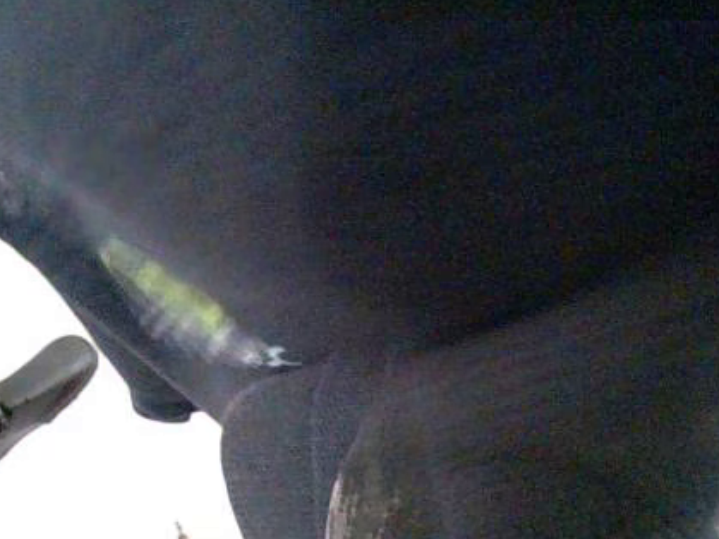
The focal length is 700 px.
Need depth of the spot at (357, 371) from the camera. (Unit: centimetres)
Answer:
10.4cm
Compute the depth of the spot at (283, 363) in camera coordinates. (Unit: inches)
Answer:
5.1in
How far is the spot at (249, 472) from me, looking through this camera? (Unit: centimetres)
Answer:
11.9cm
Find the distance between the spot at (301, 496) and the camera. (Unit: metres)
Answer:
0.115m
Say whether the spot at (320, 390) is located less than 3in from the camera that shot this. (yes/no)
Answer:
no
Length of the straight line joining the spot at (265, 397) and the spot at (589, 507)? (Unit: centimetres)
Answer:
6.8cm
